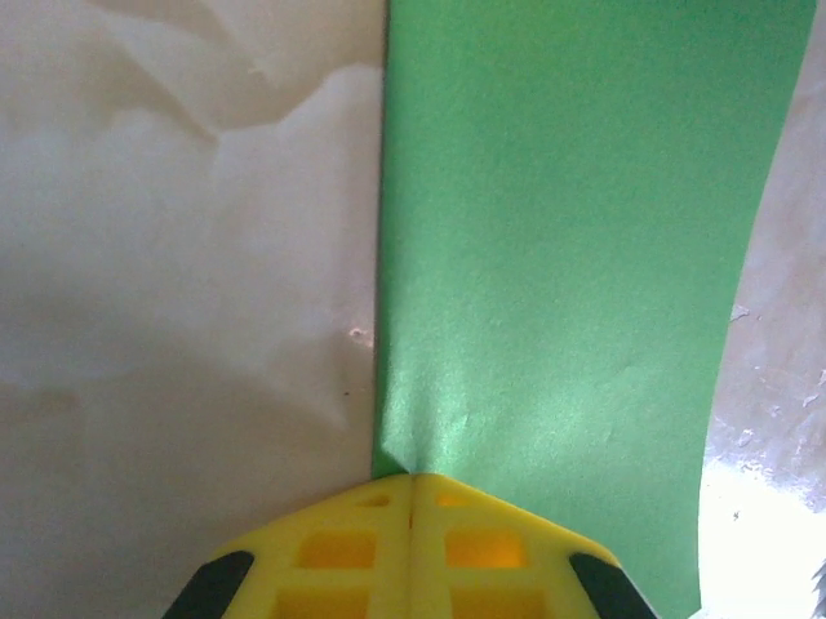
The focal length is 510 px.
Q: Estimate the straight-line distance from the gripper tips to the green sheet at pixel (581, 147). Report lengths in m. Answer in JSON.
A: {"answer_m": 0.069}
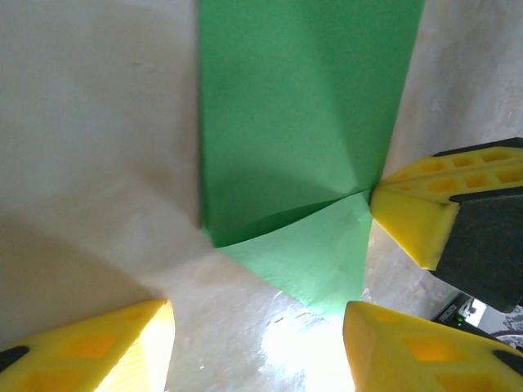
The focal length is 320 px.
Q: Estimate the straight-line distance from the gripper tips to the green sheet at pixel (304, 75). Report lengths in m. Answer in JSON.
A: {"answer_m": 0.073}
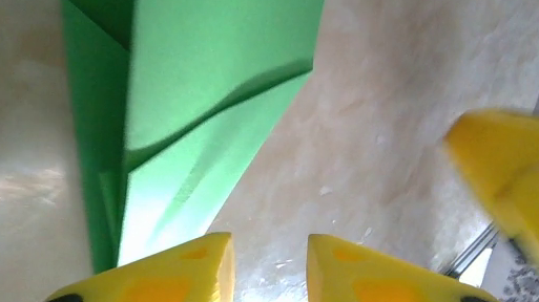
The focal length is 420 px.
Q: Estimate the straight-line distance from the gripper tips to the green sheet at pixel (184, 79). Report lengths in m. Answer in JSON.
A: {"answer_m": 0.051}
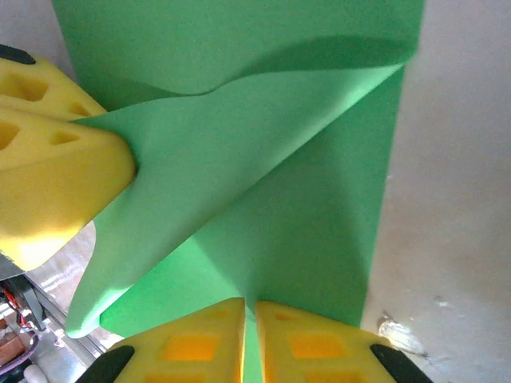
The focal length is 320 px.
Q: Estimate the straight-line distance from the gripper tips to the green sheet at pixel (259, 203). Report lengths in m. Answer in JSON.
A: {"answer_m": 0.039}
